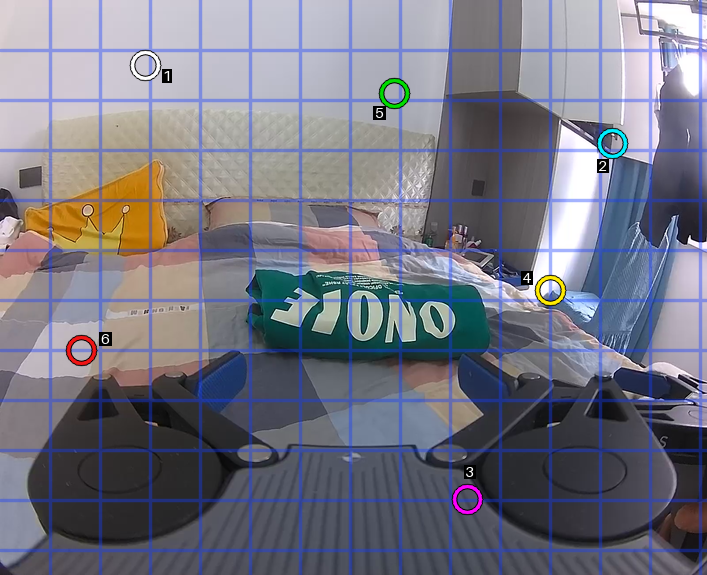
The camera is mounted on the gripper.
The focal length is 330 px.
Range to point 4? 158.0 centimetres
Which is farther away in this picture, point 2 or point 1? point 2
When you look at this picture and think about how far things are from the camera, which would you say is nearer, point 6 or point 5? point 6
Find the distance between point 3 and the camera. 4.7 centimetres
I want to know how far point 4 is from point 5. 129.7 centimetres
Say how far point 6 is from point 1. 122.0 centimetres
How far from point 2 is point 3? 227.0 centimetres
